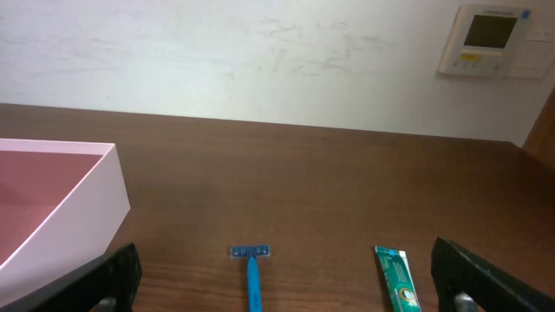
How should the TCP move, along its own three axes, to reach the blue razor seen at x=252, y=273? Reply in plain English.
The TCP reaches the blue razor seen at x=252, y=273 after a tool-frame translation of 2.2 cm left, 14.3 cm down and 12.6 cm forward.

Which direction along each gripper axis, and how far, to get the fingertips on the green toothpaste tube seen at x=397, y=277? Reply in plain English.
The gripper should go 12.1 cm right, 15.6 cm down and 13.2 cm forward.

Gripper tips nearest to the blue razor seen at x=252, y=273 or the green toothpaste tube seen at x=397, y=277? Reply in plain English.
The blue razor — that one's closer.

